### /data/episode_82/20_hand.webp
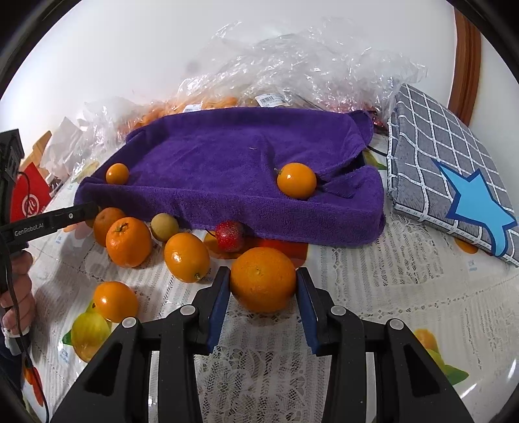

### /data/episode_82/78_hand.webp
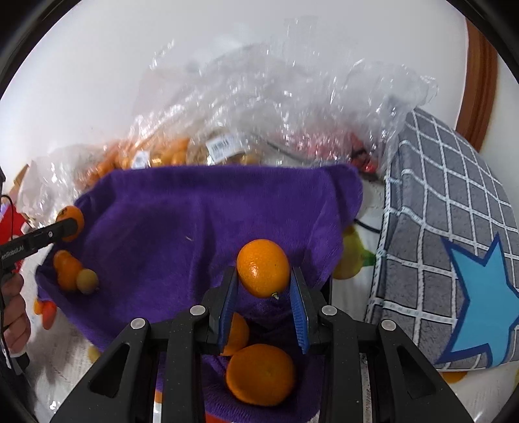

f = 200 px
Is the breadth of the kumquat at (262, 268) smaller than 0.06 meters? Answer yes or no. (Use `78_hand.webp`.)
yes

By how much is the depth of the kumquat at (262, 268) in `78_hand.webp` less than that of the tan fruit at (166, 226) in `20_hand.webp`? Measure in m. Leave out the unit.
0.043

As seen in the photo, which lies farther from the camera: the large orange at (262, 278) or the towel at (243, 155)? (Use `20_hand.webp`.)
towel

